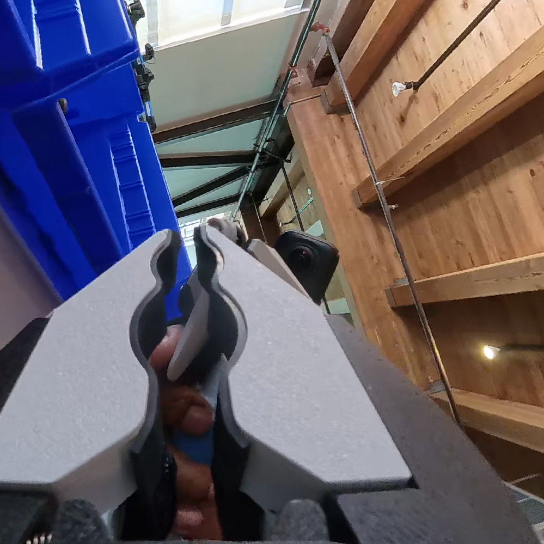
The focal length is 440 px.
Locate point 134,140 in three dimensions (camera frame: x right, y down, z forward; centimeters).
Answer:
(-16.9, -15.8, 50.5)

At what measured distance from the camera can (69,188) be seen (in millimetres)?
257

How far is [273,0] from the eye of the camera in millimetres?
4174

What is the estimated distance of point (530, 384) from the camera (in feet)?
13.409

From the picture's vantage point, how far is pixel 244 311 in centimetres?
9.7

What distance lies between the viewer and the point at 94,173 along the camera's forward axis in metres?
0.461

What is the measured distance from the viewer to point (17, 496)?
56 millimetres

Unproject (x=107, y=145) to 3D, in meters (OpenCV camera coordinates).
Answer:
(-0.198, -0.150, 0.491)

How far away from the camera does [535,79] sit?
2889 millimetres

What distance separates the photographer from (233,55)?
4.710 metres

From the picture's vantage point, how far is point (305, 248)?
1.025ft

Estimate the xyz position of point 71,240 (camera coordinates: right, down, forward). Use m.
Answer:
(-0.152, -0.024, 0.305)
